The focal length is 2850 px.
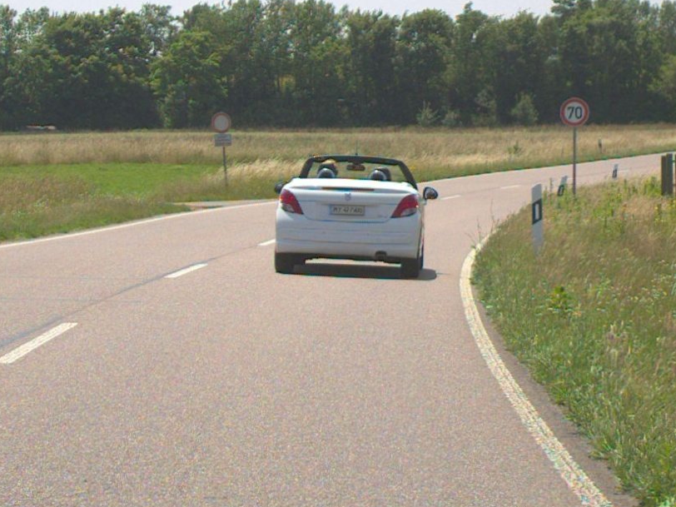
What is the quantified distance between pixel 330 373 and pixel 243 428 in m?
3.38

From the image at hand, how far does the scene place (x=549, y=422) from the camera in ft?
50.0

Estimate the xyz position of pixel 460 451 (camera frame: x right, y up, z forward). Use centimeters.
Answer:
(59, -96, 1392)

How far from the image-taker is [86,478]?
12415mm

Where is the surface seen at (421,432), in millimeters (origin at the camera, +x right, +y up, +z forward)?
(425, -905, 14557)

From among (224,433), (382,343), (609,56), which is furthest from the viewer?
(609,56)

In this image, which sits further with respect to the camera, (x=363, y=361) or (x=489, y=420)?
(x=363, y=361)

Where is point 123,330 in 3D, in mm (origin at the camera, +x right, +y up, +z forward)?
(-1621, -578, 21572)

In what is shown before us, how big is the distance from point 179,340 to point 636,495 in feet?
29.2

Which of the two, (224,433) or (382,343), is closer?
(224,433)

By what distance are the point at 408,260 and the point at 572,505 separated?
20453 mm

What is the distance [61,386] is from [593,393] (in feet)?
10.4

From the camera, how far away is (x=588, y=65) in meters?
59.0

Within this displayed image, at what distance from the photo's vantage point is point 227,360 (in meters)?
19.1

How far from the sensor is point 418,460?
13323mm

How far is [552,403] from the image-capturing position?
1637 centimetres

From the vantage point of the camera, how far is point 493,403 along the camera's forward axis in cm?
1632

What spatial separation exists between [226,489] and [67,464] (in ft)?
3.67

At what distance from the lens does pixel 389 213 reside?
31.6 metres

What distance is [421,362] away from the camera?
19.4 m

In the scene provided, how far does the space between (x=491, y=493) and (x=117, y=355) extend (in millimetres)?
7267

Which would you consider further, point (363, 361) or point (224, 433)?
point (363, 361)

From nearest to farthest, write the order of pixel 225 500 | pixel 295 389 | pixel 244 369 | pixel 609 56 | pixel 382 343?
pixel 225 500 < pixel 295 389 < pixel 244 369 < pixel 382 343 < pixel 609 56
